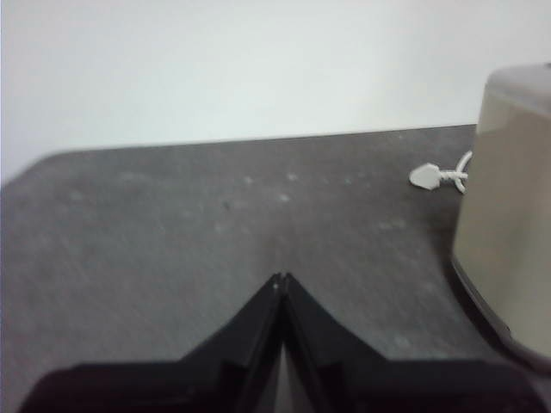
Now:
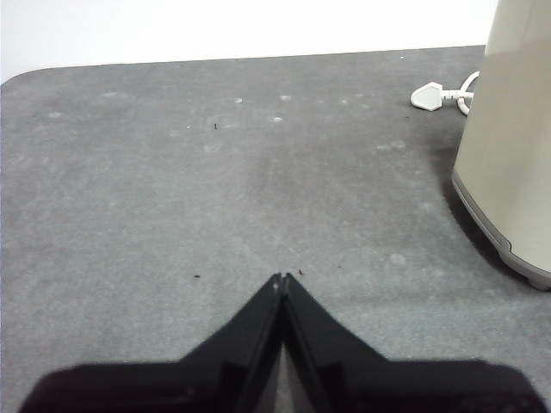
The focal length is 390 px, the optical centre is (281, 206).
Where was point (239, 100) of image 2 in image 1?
[249, 180]
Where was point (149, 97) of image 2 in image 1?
[165, 178]
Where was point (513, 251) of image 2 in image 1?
[512, 335]
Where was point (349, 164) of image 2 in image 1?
[352, 243]
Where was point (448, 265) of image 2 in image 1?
[452, 349]
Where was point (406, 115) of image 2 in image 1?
[406, 194]
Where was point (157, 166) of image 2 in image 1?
[171, 246]
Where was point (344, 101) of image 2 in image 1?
[348, 181]
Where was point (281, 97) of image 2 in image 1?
[288, 177]
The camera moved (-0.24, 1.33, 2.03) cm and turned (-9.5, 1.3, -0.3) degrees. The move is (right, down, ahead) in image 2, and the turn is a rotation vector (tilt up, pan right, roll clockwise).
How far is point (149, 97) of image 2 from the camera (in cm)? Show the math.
In image 1: (165, 178)
Lens distortion: small
Without the rotation = (165, 178) rotated by (9.5, -1.3, 0.3) degrees = (152, 110)
Shift in y = 110 - 97 = 13 px
Pixels from centre = 110 - 206 = -96 px
Depth = (focal length · move down - pixels from centre · move ahead) / shift = (390 · 1.33 - (-96) · 2.03) / 13 = (518.7 - (-194.88)) / 13 = 713.58 / 13 = 54.9 cm
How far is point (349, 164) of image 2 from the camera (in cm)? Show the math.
In image 1: (352, 243)
Lens distortion: small
Without the rotation = (352, 243) rotated by (9.5, -1.3, 0.3) degrees = (343, 179)
Shift in y = 179 - 164 = 15 px
Pixels from centre = 179 - 206 = -27 px
Depth = (focal length · move down - pixels from centre · move ahead) / shift = (390 · 1.33 - (-27) · 2.03) / 15 = (518.7 - (-54.81)) / 15 = 573.51 / 15 = 38.2 cm
